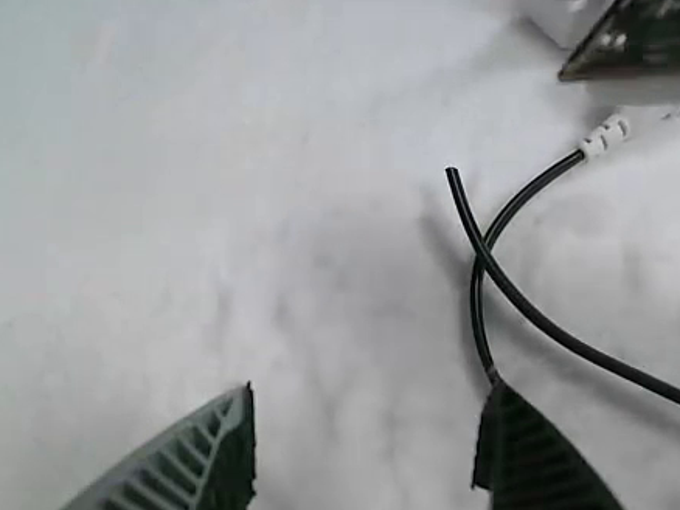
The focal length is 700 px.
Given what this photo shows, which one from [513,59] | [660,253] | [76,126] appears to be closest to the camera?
[660,253]

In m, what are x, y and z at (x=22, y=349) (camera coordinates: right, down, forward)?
(-0.112, 0.033, 0.242)

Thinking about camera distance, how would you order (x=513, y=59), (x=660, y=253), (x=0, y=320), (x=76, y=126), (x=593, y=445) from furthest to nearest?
(x=76, y=126)
(x=513, y=59)
(x=0, y=320)
(x=660, y=253)
(x=593, y=445)

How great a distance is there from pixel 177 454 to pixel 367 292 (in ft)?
0.425

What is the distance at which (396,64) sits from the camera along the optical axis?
0.952 feet

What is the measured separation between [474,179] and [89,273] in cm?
14.4

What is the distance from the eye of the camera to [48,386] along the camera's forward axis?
0.757 feet

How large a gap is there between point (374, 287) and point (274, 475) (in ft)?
0.224

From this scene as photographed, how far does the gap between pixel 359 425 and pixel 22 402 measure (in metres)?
0.115

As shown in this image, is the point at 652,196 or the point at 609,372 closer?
the point at 609,372

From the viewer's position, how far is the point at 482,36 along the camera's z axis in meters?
0.290

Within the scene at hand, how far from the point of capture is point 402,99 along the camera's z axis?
0.278m

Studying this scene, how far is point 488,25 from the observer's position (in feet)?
0.963

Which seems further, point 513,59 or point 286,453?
point 513,59

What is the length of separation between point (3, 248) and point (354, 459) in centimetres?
16.7

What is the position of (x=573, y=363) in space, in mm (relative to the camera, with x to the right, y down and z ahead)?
(66, 31, 204)

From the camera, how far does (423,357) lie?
8.40 inches

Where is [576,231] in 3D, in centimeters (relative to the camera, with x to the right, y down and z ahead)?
(7.5, -0.7, 22.9)

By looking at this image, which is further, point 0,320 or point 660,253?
point 0,320

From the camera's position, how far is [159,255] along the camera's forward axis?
0.255 metres

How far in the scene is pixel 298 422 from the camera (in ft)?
0.682

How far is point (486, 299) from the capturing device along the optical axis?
22.1 centimetres

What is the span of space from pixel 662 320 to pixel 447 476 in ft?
0.252
